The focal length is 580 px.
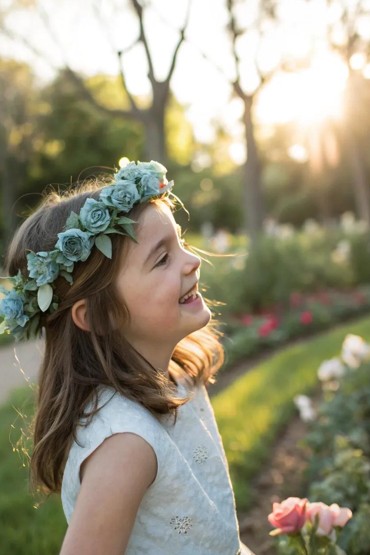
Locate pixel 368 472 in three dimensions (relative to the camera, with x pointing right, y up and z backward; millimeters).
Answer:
(937, -990, -2974)

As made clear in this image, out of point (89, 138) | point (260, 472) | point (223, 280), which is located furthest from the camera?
point (89, 138)

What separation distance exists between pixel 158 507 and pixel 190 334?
1.72 ft

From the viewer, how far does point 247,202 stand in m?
10.9

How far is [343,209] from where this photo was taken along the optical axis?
99.6 ft

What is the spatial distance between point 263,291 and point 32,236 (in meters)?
7.53

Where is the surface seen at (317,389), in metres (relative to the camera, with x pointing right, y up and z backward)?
(1.15, -0.96, -5.01)

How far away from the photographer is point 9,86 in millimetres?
17570

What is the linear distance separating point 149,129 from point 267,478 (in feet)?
16.5

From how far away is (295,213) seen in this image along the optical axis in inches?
1210

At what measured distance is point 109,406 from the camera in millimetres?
1371

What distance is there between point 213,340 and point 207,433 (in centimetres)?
46

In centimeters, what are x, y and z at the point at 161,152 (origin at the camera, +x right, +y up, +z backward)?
(-30, 159, -727)

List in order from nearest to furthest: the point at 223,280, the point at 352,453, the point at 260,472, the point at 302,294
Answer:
1. the point at 352,453
2. the point at 260,472
3. the point at 223,280
4. the point at 302,294

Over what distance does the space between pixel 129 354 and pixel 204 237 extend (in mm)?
9851

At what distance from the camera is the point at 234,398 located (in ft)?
15.6

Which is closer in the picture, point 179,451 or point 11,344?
point 179,451

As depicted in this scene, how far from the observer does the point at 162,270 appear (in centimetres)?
149

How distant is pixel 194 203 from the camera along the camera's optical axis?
98.2 ft

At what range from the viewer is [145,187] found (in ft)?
5.17

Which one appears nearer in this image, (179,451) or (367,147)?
(179,451)

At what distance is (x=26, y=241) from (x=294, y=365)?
4.54 metres

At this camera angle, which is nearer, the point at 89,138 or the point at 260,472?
the point at 260,472
